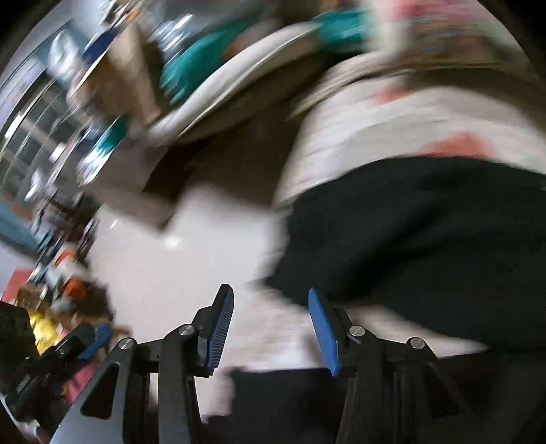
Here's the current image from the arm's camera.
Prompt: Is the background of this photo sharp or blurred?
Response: Blurred

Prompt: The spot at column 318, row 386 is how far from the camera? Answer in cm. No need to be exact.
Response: About 12 cm

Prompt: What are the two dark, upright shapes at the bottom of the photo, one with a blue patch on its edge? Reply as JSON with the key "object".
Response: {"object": "gripper fingers"}

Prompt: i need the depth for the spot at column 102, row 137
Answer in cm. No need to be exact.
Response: About 64 cm

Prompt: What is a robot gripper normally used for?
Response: It is used to grasp, hold and move objects.

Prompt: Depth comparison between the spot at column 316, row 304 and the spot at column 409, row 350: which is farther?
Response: The spot at column 316, row 304

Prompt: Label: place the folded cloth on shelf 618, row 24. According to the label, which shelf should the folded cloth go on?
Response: Shelf 618

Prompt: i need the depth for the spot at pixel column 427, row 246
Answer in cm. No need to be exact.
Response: About 12 cm

